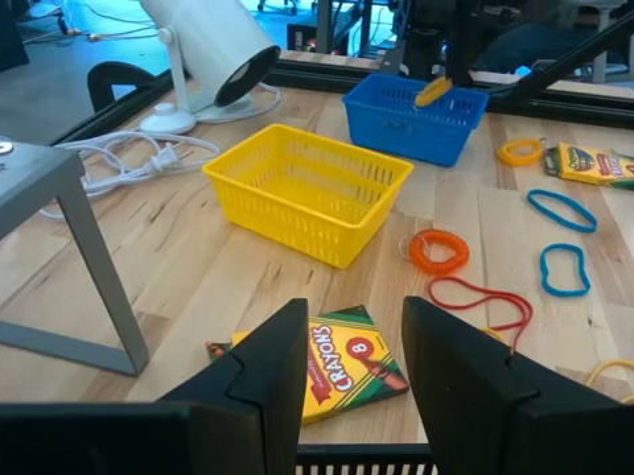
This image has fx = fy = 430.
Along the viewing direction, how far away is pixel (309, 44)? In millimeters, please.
2417 mm from the camera.
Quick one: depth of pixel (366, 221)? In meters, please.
Close to 0.316 m.
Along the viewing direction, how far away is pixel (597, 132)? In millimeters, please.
It's roughly 575 mm from the lens.
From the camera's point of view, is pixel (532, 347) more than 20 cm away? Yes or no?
Yes
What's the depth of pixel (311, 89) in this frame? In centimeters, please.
Around 67.2 cm.
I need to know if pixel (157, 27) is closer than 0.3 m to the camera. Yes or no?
No
